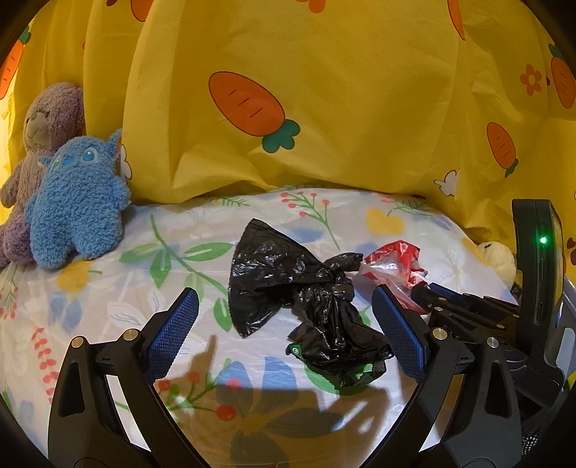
which is nearer, the spot at (183, 388) or the spot at (309, 173)
A) the spot at (183, 388)
B) the spot at (309, 173)
A) the spot at (183, 388)
Between the spot at (120, 271) and the spot at (251, 142), which is nearer the lens?
A) the spot at (251, 142)
B) the spot at (120, 271)
B) the spot at (120, 271)
So how much further back is the spot at (307, 79) than the spot at (107, 315), then?
A) 4.3 inches
B) 7.0 inches
A) 4.3 inches
Quick one: depth of the spot at (392, 142)?
A) 4.3 inches
B) 17.4 inches
C) 10.9 inches
D) 6.8 inches
C) 10.9 inches
